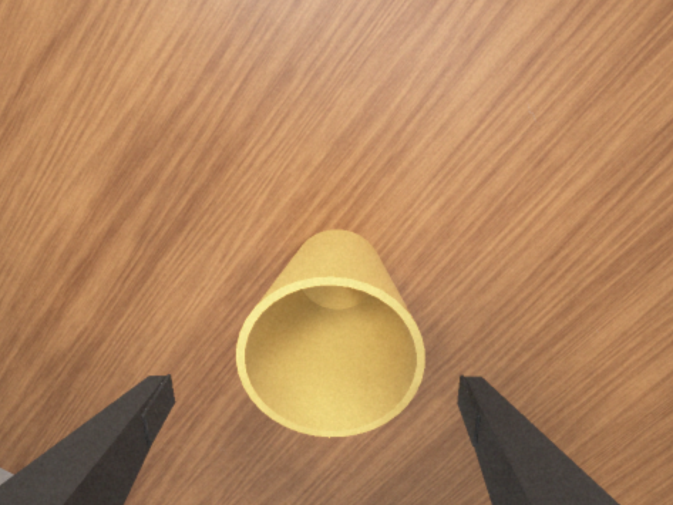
Prompt: What is the range offset of pixel (x=598, y=317) behind pixel (x=468, y=12)? In cm, please. A rough figure will do. Don't use digits.
Response: Five centimetres.

Prompt: Give me the range from the camera to the cup at (x=332, y=342). In cm, please. A rough figure will do. Don't use digits.
Response: Twenty-one centimetres.

Prompt: How far is pixel (x=592, y=322) from where the picture was taken? In cm, please. A rough figure will do. Don't use digits.
Response: Twenty-four centimetres.

Prompt: Looking at this photo, what's the depth of pixel (x=389, y=168)? In cm, please. A rough figure will do. Don't use digits.
Response: Twenty-two centimetres.

